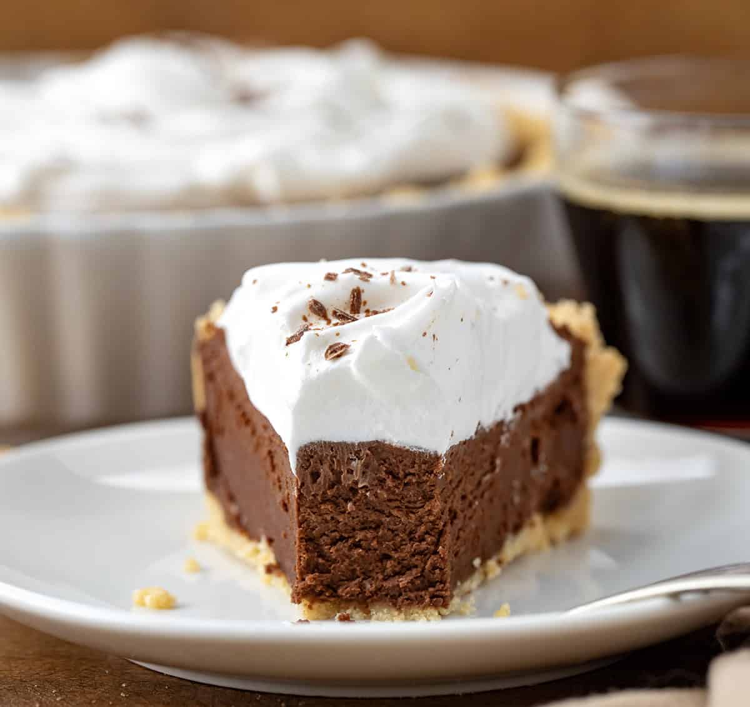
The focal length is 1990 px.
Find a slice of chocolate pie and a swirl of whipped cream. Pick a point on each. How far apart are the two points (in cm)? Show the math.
Slice of chocolate pie: at (397, 427), depth ≈ 44.7 cm
Swirl of whipped cream: at (390, 349), depth ≈ 44.0 cm
Difference across the image ≈ 1.8 cm
Depth difference = 44.7 − 44.0 = 0.7 cm
Straight-line distance = √(difference across the image² + depth difference²) = √(1.8² + 0.7²) = 1.9 cm
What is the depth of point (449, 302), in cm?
45.4
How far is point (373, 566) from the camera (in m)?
0.462
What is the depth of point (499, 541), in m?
0.496
